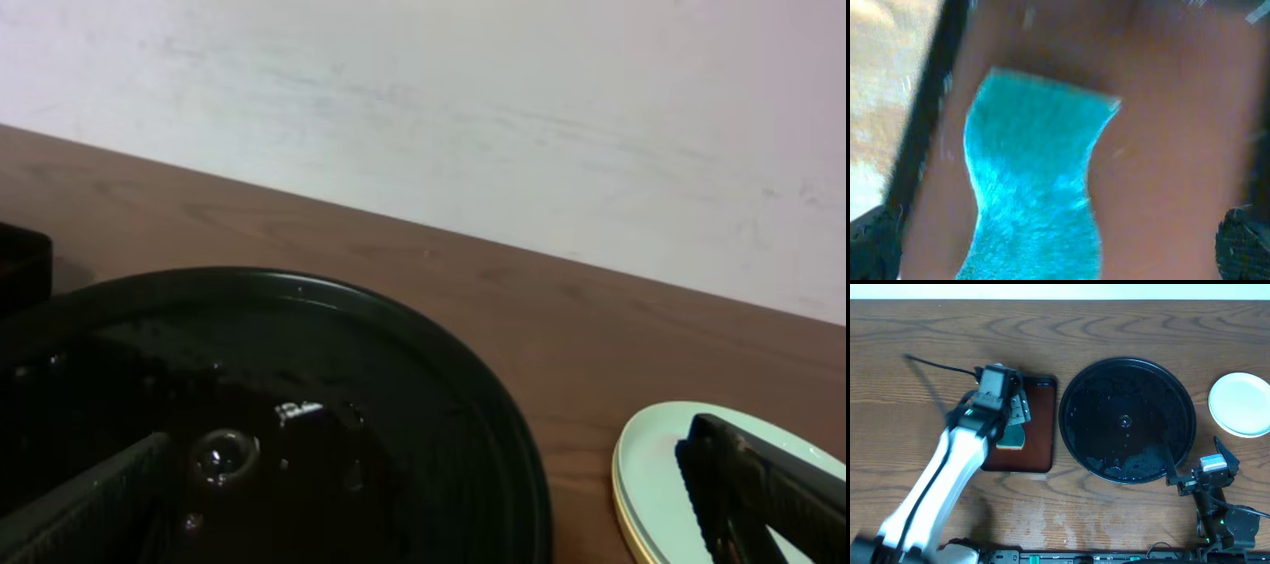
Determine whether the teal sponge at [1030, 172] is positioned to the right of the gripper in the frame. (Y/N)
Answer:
N
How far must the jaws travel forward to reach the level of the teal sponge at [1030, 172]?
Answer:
About 9.5 centimeters
